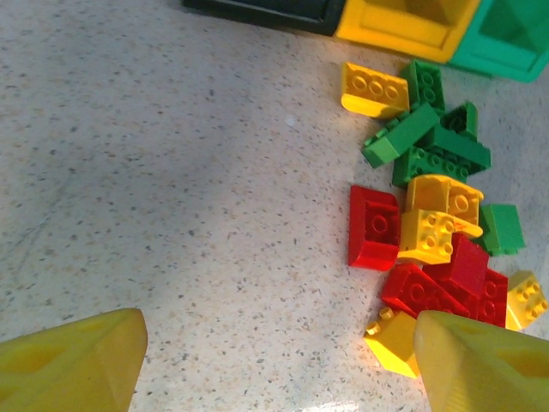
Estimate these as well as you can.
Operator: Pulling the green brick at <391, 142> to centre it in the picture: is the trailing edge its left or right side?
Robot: Right.
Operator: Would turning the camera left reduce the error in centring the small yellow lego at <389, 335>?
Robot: No.
